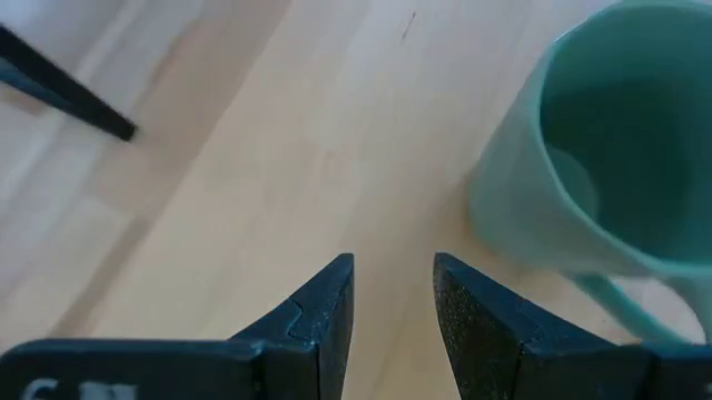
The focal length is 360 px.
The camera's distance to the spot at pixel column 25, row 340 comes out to 7.1 inches.
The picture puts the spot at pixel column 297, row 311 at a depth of 2.7 inches.
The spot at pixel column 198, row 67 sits 8.6 inches from the camera.
